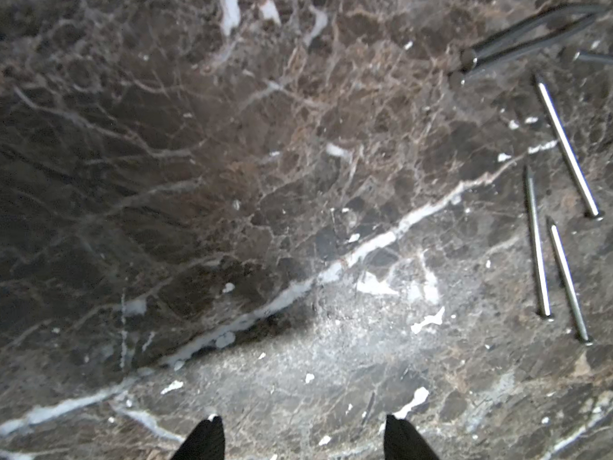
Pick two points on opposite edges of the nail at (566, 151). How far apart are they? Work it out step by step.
Real span ≈ 7.3 cm
Opposite edges: (535, 81), (597, 219)
Span in pixels = √((597 - 535)² + (219 - 81)²) = 151 px
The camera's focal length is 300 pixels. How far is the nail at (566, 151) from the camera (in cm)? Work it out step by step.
Distance from the camera = focal length · real span / span in pixels = 300 · 7.3 / 151 = 14.5 cm
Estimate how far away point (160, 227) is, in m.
0.11
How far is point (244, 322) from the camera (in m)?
0.12
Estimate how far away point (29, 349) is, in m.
0.11
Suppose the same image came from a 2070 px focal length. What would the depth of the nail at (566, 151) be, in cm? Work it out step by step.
Distance from the camera = focal length · real span / span in pixels = 2070 · 7.3 / 151 = 100.1 cm
